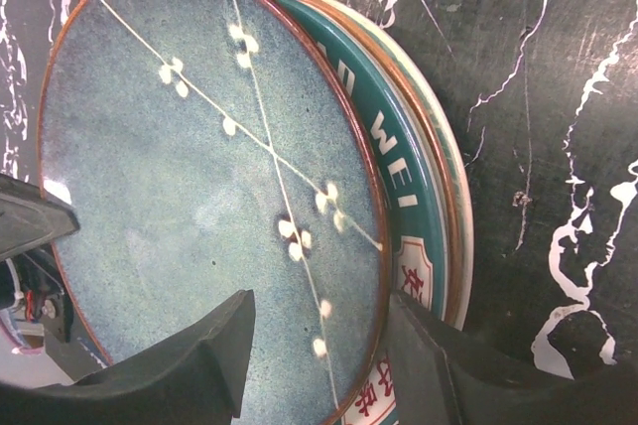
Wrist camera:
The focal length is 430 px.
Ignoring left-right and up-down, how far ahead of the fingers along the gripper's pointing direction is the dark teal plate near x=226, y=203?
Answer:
I'd say 5.6 cm.
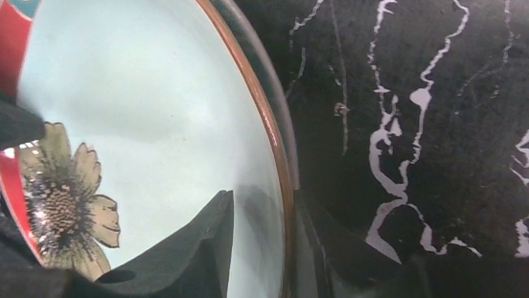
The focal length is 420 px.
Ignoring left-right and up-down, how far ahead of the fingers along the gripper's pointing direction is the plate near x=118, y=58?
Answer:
I'd say 7.4 cm.
